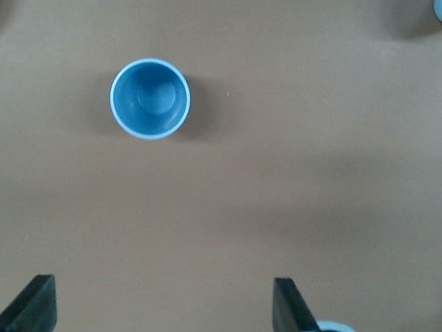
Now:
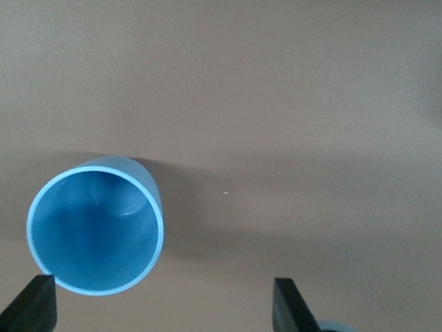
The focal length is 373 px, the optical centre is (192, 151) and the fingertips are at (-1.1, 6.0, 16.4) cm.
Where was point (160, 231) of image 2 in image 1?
[187, 103]
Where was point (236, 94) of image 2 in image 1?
[231, 23]
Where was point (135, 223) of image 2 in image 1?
[168, 113]
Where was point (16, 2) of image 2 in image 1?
out of view
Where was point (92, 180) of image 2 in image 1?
[138, 87]
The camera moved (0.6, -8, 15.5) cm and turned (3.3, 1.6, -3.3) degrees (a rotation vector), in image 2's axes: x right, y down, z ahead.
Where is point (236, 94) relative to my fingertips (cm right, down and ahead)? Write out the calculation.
In image 1: (231, 23)
Lens distortion: small
Corrected for the turn = (231, 23) rotated by (-3.3, -1.6, 3.3) degrees = (226, 49)
Disparity in y = 49 - 94 = -45 px
Pixels from centre = 49 - 151 = -102 px
Depth = (focal length · move down - pixels from centre · move ahead) / disparity = (373 · (-8) - (-102) · 15.5) / (-45) = (-2984 - (-1581)) / (-45) = -1403 / (-45) = 31.2 cm
Right of the camera = (x - centre x) · depth / focal length = (236 - 192) · 31.2 / 373 = 3.7 cm
Down from the camera = (y - centre y) · depth / focal length = (94 - 151) · 31.2 / 373 = -4.8 cm
From the fingertips = (right, down, depth) - fingertips = (3.7, -4.8, 31.2) - (-1.1, 6.0, 16.4) = (4.8, -10.8, 14.8) cm
If I closed now, would that point be between the fingertips? no
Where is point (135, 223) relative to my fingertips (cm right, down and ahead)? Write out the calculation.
In image 1: (168, 113)
Lens distortion: small
Corrected for the turn = (168, 113) rotated by (-3.3, -1.6, 3.3) degrees = (159, 133)
Disparity in y = 133 - 223 = -90 px
Pixels from centre = 133 - 151 = -18 px
Depth = (focal length · move down - pixels from centre · move ahead) / disparity = (373 · (-8) - (-18) · 15.5) / (-90) = (-2984 - (-279)) / (-90) = -2705 / (-90) = 30.1 cm
Right of the camera = (x - centre x) · depth / focal length = (135 - 192) · 30.1 / 373 = -4.6 cm
Down from the camera = (y - centre y) · depth / focal length = (223 - 151) · 30.1 / 373 = 5.8 cm
From the fingertips = (right, down, depth) - fingertips = (-4.6, 5.8, 30.1) - (-1.1, 6.0, 16.4) = (-3.5, -0.2, 13.7) cm
If I closed now, would that point be between the fingertips? no
